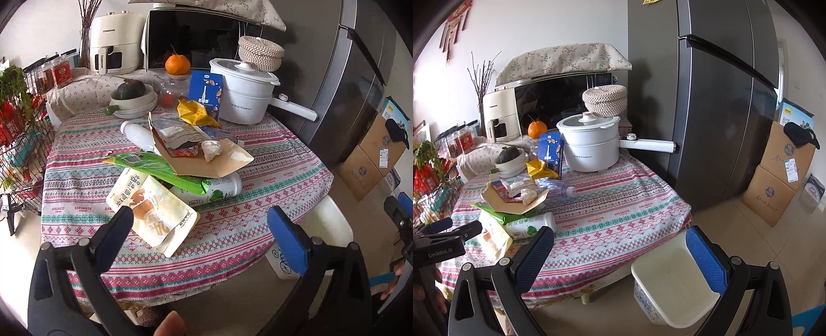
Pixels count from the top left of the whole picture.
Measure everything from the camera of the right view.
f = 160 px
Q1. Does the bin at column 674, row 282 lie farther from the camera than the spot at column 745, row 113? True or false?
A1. false

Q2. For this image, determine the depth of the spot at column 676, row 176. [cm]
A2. 60.5 cm

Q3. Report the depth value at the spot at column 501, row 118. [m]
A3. 0.601 m

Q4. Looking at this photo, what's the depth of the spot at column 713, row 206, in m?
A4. 0.857 m

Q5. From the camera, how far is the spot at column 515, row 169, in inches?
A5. 21.5 in

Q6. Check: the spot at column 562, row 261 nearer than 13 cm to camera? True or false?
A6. false

